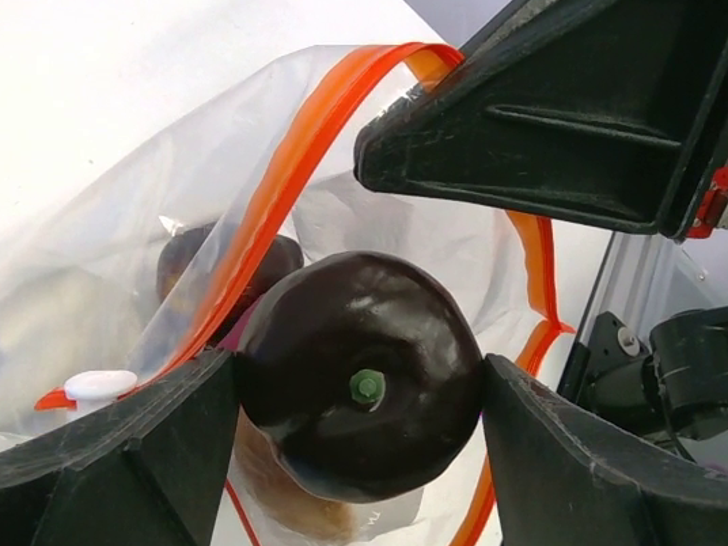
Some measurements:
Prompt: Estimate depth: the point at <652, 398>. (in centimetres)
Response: 45.0 centimetres

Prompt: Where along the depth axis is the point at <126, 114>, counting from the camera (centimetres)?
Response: 40.7 centimetres

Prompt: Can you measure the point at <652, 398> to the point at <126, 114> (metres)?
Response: 0.440 metres

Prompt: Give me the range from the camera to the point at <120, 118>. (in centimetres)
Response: 40.3 centimetres

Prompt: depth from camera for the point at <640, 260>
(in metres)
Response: 0.648 metres

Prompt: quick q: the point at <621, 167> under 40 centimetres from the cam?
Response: yes

